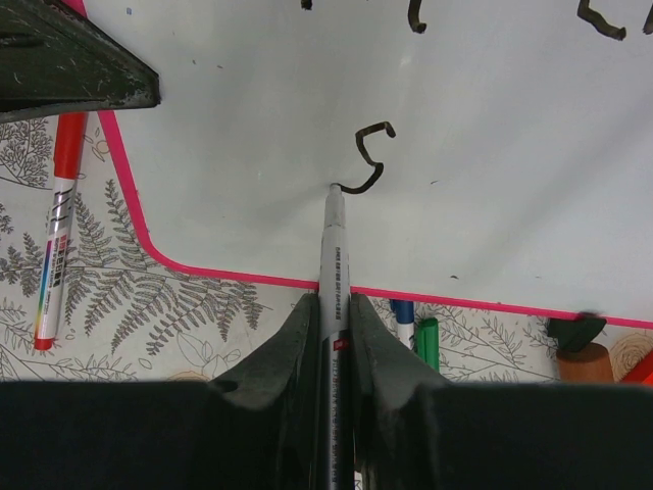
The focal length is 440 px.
Q1. The point at (534, 124) vs the point at (497, 312): is the first one farther from the camera? Yes or no?
A1. No

Q2. Camera distance of the point at (409, 67) in inches?
A2. 5.8 in

Q3. Tell me the depth offset from the point at (248, 236) to the point at (465, 309). [inches]
A3. 2.3 in

Q4. Between the point at (248, 236) and the point at (497, 312), how far is it in inches?
A4. 6.5 in

Q5. Estimate the distance from the camera to the point at (532, 450). [inches]
A5. 1.2 in

Q6. Distance between the point at (534, 124) and the point at (465, 309) please
[inches]
A6. 5.7 in

